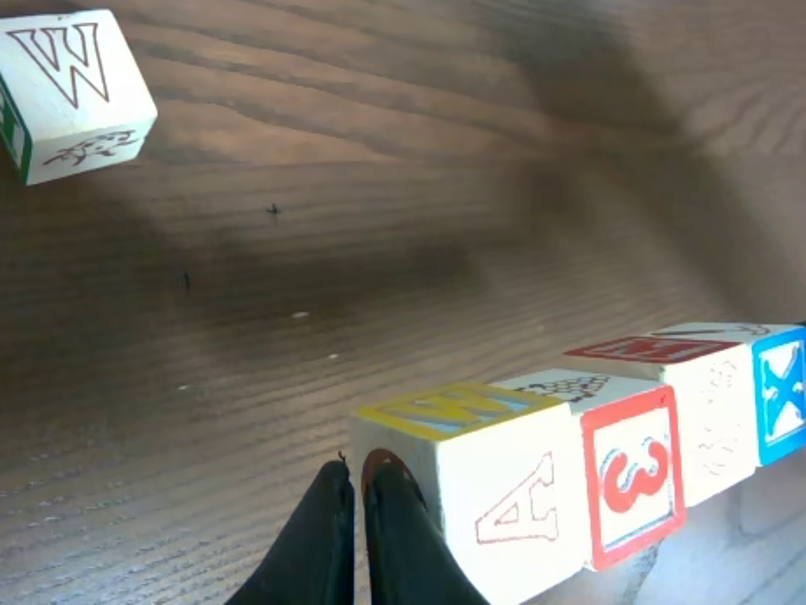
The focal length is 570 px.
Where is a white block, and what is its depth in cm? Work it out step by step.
Location: (65, 93)
Endpoints: (48, 17), (86, 168)
Size in the image = √((86 − 48)² + (168 − 17)²) = 156 px
Actual size ≈ 3.7 cm
Distance = focal length × actual size / size in the image = 570 × 3.7 / 156 = 13.5 cm
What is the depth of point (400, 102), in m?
0.231
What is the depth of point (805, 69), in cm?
52.8
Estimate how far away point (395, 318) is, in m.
0.208
